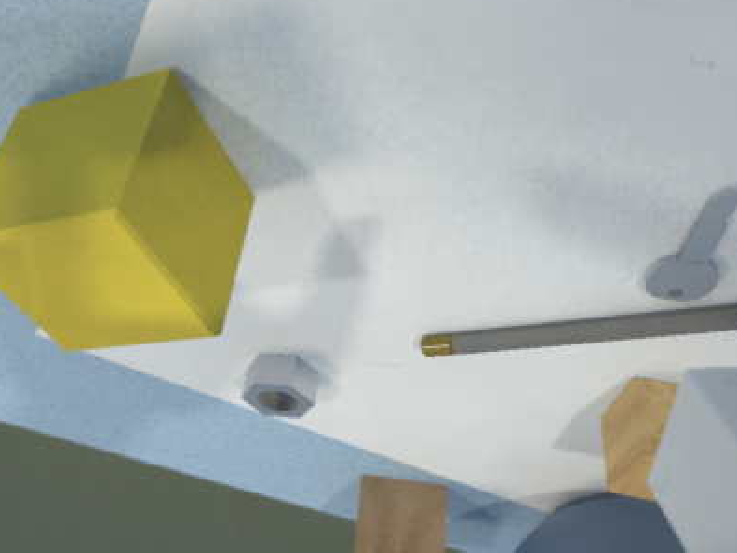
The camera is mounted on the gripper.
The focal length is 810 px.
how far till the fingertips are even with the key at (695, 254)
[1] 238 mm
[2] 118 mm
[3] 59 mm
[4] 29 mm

[2] 118 mm

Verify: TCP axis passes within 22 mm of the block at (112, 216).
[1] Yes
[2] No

[2] No

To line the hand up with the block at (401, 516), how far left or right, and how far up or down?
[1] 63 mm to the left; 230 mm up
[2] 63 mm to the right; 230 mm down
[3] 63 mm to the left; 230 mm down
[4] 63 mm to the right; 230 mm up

[2] 63 mm to the right; 230 mm down

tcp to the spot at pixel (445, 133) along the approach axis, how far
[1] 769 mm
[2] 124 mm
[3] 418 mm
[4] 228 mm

[2] 124 mm

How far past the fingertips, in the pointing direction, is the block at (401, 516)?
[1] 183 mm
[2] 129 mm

[1] 183 mm

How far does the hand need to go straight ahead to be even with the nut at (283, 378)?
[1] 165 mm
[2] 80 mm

[1] 165 mm

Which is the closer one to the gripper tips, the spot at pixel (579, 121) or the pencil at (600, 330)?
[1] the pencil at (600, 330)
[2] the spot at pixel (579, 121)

[2] the spot at pixel (579, 121)

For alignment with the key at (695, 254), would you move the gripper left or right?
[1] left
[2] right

[2] right

